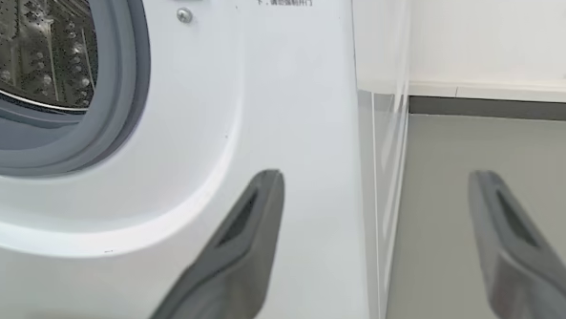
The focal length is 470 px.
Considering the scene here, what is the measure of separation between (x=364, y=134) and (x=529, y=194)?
554 mm

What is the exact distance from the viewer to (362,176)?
1.013ft

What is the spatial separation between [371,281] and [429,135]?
54.0 cm

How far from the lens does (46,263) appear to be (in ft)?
1.585

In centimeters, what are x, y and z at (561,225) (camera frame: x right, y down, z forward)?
(42.5, 10.3, 66.2)

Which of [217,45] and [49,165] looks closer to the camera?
[217,45]

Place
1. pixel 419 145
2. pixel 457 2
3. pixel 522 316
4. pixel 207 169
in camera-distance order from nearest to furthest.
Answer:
pixel 522 316 < pixel 207 169 < pixel 457 2 < pixel 419 145

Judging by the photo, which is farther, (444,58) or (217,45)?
(444,58)

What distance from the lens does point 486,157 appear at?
0.801 m

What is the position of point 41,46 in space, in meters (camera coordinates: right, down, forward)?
(-0.323, -0.154, 0.698)

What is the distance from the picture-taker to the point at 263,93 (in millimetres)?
282

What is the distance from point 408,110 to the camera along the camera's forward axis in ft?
3.082

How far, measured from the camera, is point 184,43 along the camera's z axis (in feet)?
0.986

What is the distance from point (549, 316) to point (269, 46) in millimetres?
215

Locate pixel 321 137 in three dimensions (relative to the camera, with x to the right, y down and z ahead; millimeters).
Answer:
(23, -14, 292)

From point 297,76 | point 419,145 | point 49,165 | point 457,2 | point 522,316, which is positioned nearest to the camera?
point 522,316

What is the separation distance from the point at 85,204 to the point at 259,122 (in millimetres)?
220

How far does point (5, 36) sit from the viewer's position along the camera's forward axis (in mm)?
673

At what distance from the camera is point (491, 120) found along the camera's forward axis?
2.908 feet

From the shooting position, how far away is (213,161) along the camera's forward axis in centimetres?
35.1

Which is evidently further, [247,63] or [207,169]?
[207,169]

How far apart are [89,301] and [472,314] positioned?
0.450m

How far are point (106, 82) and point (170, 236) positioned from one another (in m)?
0.133
